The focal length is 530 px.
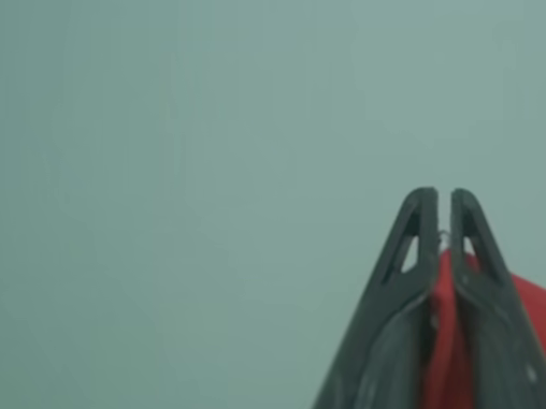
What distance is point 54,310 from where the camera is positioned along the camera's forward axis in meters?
0.444

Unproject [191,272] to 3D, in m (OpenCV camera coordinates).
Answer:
(-0.061, 0.055, 0.461)

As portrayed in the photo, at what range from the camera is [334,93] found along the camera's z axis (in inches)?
18.76

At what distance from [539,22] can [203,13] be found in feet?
1.143

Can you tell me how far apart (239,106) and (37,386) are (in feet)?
0.842

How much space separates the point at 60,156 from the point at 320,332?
24.9 cm

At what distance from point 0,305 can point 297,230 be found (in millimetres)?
218

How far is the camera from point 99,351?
448 millimetres

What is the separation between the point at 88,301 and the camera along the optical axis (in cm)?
44.7

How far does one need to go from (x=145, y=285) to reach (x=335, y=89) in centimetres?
22.7

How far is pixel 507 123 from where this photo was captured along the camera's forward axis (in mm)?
513

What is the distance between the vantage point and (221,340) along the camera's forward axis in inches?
18.30

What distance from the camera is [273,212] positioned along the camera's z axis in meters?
0.472

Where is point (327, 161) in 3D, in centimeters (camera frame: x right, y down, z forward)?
(4.9, -3.9, 47.8)

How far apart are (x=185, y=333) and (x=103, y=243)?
9.4 centimetres

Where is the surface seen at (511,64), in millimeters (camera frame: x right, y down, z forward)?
(250, -151, 510)

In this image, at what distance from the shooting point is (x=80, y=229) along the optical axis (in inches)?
17.53

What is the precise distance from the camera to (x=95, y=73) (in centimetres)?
44.2
